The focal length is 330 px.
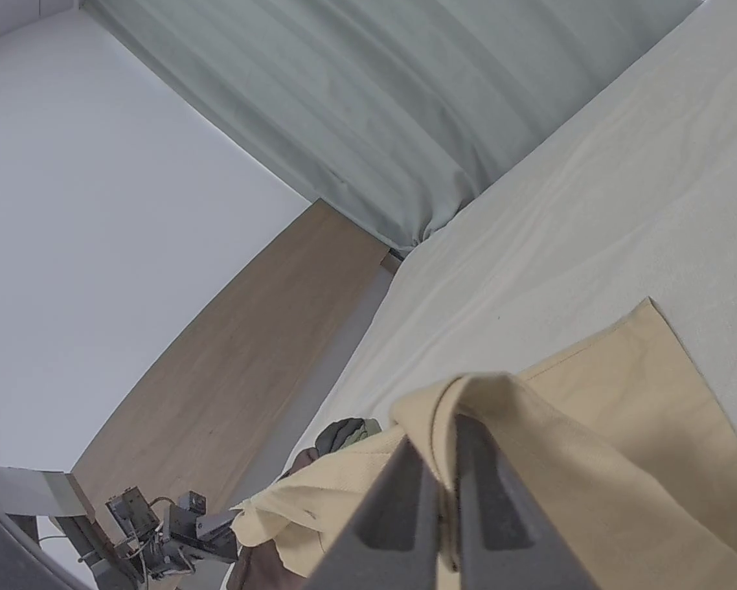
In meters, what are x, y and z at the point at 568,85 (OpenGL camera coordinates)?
(0.551, 0.594, -0.723)

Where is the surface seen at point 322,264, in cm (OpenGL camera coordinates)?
(-18.1, 11.7, -134.1)

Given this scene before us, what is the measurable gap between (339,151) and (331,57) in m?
0.37

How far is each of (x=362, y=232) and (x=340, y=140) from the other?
41.2 centimetres

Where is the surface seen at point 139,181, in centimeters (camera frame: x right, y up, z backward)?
(-95.2, 41.9, -122.5)

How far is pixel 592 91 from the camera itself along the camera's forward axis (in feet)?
2.30

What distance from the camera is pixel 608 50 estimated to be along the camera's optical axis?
1.962ft

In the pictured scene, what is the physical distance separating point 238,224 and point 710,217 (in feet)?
4.68

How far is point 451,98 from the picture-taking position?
3.032 feet

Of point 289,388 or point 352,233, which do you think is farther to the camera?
point 352,233

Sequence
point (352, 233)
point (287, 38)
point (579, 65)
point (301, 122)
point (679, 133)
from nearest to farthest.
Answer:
point (679, 133), point (579, 65), point (287, 38), point (301, 122), point (352, 233)

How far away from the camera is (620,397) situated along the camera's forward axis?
8.16 inches

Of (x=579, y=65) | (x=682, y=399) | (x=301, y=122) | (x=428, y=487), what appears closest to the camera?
(x=428, y=487)

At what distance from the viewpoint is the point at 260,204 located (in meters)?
1.41

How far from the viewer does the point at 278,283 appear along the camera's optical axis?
124.3cm

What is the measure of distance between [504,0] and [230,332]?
129.2 centimetres

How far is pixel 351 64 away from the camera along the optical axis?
961mm

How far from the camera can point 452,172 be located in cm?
109.5

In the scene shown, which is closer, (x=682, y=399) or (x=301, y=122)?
(x=682, y=399)

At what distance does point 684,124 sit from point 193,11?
5.595 feet

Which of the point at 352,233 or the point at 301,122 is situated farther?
the point at 352,233

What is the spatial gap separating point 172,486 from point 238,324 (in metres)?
0.53

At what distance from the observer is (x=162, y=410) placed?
0.93 metres
